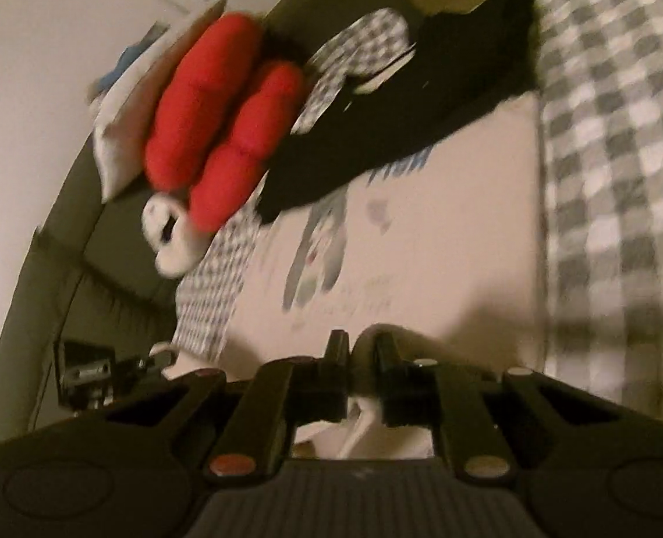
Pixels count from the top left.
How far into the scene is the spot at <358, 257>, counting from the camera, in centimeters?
About 33.1 centimeters from the camera.

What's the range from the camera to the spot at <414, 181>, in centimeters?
Estimated at 30.8 centimeters.

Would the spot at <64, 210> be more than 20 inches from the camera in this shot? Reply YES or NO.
YES.

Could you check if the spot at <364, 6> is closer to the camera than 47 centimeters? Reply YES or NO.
NO.

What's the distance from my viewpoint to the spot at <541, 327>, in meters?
It's roughly 0.177 meters from the lens.

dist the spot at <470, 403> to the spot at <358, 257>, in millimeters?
It's about 260 millimeters.

